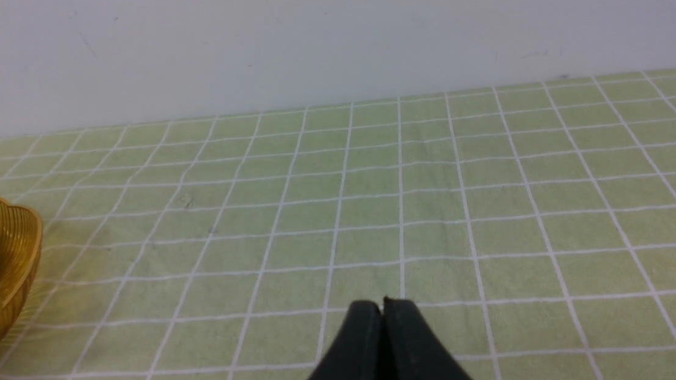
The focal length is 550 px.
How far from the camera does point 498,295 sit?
0.359 meters

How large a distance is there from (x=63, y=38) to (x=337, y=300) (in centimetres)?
42.7

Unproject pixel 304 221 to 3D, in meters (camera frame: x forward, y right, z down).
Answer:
(0.455, -0.028, 0.026)

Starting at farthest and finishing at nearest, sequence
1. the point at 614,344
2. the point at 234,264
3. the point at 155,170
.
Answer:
the point at 155,170 > the point at 234,264 > the point at 614,344

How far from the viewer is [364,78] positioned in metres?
0.608

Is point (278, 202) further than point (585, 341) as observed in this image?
Yes

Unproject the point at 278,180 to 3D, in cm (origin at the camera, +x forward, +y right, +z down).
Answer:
(51.1, -5.4, -0.8)

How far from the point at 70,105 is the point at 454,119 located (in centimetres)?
42.7

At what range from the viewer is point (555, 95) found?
576 mm

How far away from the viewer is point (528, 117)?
546 mm

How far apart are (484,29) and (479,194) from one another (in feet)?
0.677

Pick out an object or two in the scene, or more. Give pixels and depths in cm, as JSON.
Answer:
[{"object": "bare green coffee tablecloth", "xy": [450, 211], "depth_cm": 44.1}]

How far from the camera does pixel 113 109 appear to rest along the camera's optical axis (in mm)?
645

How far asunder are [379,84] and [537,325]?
0.349 metres

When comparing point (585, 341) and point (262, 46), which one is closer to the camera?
point (585, 341)

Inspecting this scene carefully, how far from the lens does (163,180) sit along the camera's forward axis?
1.765ft

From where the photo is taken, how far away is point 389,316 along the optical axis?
104mm

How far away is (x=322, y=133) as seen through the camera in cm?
57.4
